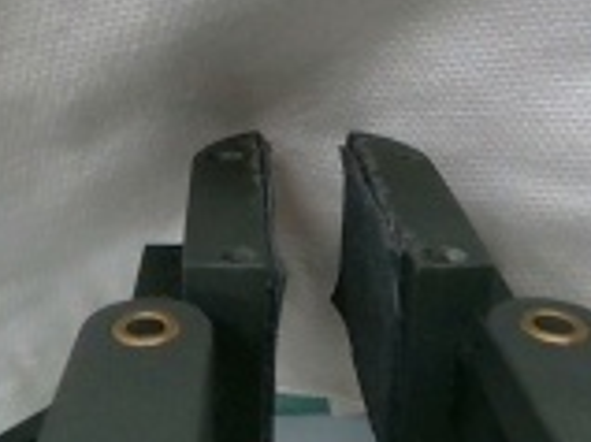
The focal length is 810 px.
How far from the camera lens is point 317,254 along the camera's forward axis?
137 mm

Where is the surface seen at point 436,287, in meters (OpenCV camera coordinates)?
(0.014, 0.006, 0.081)

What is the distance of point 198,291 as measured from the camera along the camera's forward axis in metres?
0.08

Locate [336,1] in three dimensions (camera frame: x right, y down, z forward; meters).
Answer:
(0.005, -0.027, 0.100)

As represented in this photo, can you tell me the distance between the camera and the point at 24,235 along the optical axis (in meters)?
0.13

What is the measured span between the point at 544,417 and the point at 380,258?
0.03m

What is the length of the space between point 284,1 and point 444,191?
1.18 inches

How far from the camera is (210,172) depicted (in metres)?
0.10

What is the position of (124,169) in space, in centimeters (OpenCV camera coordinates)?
(-2.6, -0.8, 12.1)

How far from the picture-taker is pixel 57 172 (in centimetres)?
11.6

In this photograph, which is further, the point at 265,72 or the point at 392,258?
the point at 265,72

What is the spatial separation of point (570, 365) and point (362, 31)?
0.181 feet

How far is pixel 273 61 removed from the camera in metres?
0.11

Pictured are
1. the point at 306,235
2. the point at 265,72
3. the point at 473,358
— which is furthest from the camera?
the point at 306,235

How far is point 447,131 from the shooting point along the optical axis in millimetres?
120

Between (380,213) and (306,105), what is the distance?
31 mm

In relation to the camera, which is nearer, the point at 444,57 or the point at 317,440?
the point at 444,57

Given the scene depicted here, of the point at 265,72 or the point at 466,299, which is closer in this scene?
the point at 466,299

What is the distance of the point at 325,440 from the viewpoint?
172 mm

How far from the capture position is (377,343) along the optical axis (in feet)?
0.30

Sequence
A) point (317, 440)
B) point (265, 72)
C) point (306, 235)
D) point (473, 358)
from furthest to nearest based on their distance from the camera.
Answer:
point (317, 440) → point (306, 235) → point (265, 72) → point (473, 358)

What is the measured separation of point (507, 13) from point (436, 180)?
2.6cm
